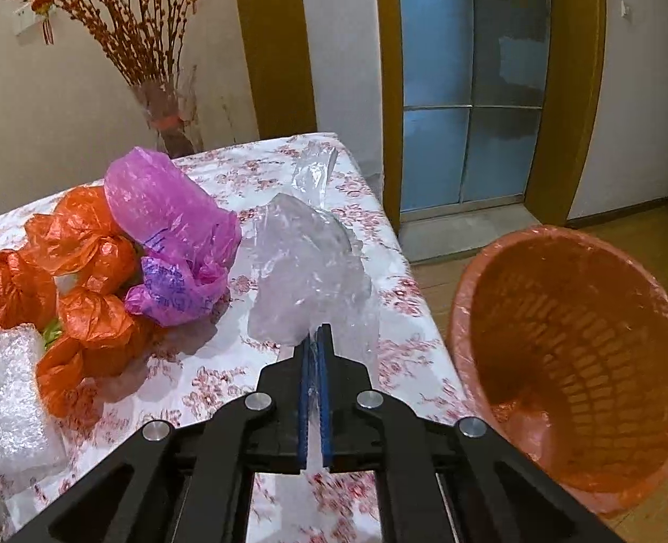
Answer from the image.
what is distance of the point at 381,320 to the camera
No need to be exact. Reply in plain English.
The depth is 9 inches.
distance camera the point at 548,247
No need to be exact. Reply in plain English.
Looks like 12 inches.
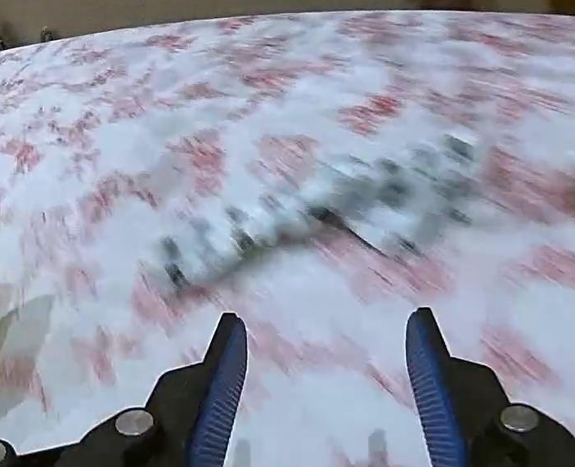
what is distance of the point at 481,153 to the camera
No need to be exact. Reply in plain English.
The depth is 9 inches.
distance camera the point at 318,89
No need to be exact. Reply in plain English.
Looks like 12 inches.
